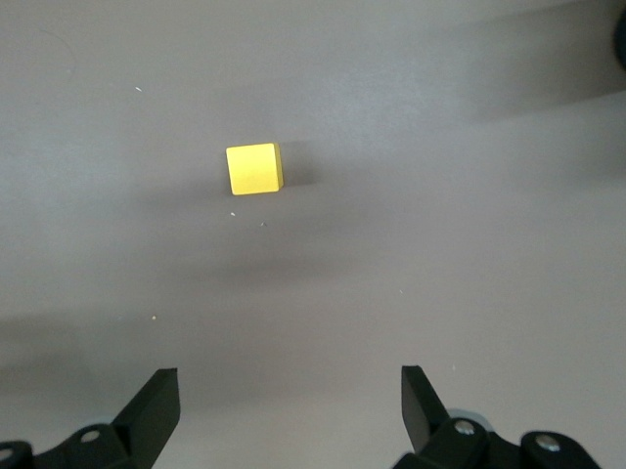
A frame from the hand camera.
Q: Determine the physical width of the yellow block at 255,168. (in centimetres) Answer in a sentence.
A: I'd say 5.3 cm.
